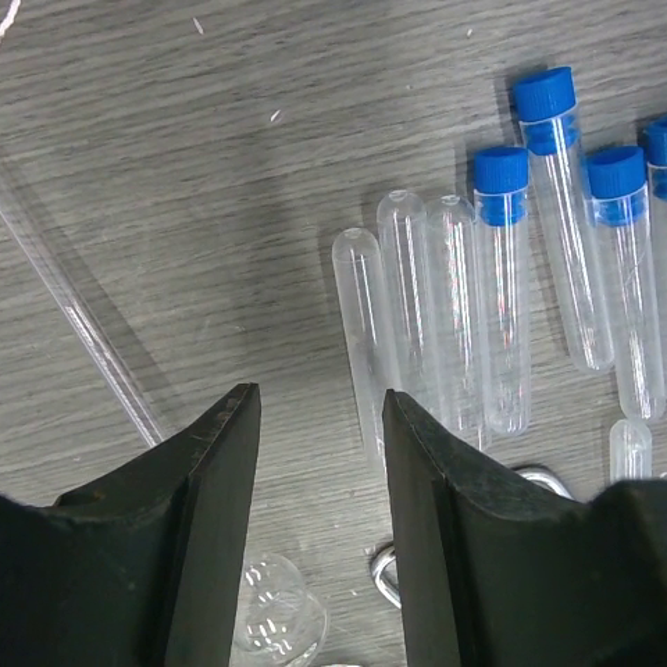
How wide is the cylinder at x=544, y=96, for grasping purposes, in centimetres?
The estimated width of the cylinder at x=544, y=96 is 1.2 centimeters.
